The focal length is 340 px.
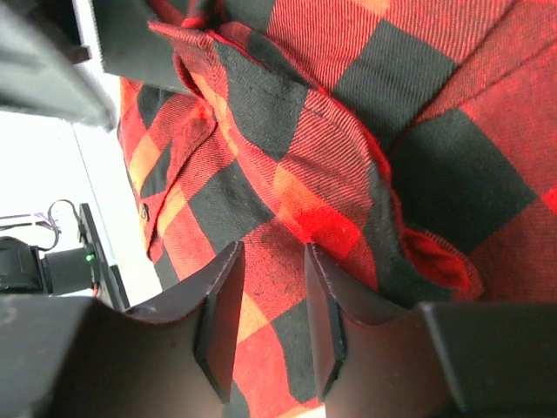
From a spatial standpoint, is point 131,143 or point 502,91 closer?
point 502,91

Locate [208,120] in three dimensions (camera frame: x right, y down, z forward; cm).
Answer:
(-3.9, -4.8, 18.4)

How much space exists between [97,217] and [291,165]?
46.1cm

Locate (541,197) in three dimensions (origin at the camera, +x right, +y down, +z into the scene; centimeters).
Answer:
(6.4, -0.3, 8.3)

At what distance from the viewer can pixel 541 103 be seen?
0.266ft

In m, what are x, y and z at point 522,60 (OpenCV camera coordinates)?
(0.059, -0.036, 0.081)

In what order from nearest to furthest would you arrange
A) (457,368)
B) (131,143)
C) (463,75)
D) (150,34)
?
(457,368), (463,75), (150,34), (131,143)

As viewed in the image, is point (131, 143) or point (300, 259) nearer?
point (300, 259)

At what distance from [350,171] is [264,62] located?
5.5 cm

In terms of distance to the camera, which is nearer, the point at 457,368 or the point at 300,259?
the point at 457,368

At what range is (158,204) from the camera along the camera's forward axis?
209 mm

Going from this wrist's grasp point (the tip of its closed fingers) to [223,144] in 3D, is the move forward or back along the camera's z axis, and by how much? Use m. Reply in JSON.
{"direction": "forward", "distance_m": 0.027}

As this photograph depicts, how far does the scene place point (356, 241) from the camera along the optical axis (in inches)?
4.49

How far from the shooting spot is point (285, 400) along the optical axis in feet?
0.49

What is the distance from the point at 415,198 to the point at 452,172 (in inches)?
0.53

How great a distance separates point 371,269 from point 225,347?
53 mm

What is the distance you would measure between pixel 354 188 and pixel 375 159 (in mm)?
11

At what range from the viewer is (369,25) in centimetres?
10.5

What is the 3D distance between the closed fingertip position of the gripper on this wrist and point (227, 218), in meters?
0.03

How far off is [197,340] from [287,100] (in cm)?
8.0

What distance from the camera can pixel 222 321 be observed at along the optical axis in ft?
0.33

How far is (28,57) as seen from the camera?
142 mm

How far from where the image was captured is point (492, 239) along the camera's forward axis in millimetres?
92

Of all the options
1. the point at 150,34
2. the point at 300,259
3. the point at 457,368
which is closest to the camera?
the point at 457,368

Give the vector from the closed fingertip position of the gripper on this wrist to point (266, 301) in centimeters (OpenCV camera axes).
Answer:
(-0.3, 2.4, 0.3)

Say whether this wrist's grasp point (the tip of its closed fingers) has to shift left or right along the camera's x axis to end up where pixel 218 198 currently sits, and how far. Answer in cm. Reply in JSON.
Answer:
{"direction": "left", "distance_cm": 2.8}

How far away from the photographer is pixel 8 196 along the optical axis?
706 mm
